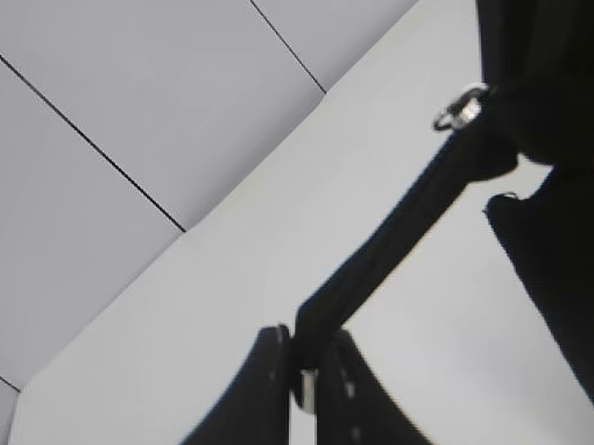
Q: Give me the range from the camera to point (x=312, y=336). Measure in centimeters.
A: 10.9 cm
Q: I need to know if point (x=263, y=374) is closer than 19 cm to the camera.
A: yes
Q: For point (x=460, y=369) and point (x=35, y=230), whose distance to the camera is larger?
A: point (x=35, y=230)
Q: please estimate depth for point (x=55, y=254)
Measure in centimeters.
A: 71.9 cm
Q: Determine the distance from point (x=115, y=111) to point (x=55, y=254). Measure in centimeters.
A: 19.5 cm
